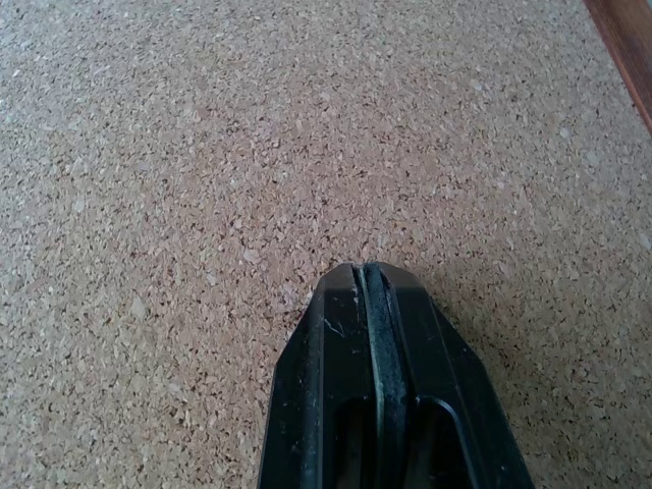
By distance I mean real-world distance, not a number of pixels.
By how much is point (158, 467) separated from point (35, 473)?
0.030 meters

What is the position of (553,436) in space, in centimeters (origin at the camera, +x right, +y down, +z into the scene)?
(5.3, 4.4, 9.3)

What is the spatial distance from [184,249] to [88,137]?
54mm

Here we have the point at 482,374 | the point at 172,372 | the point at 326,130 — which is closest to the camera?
the point at 482,374

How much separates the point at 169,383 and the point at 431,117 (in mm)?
107

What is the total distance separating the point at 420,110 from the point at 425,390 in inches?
3.68

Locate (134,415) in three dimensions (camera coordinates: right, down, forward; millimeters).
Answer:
(-47, 42, 99)

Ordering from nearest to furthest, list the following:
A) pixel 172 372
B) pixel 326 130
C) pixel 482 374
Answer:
pixel 482 374, pixel 172 372, pixel 326 130

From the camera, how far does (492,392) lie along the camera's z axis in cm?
6.1

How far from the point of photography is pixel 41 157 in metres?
0.127

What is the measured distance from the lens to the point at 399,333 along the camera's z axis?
6.9 centimetres

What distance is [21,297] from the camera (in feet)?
0.363

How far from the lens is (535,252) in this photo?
108mm

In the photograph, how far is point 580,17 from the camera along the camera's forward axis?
13.5cm

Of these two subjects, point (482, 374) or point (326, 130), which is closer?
point (482, 374)

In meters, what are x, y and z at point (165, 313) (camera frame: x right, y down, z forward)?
(-0.043, 0.018, 0.107)

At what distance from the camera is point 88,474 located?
0.095 m

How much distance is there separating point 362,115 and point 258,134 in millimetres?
33

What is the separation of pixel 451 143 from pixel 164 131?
9.0 cm

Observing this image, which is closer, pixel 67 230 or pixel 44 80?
pixel 67 230

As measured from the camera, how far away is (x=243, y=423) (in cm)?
9.7

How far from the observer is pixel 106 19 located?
0.478 feet
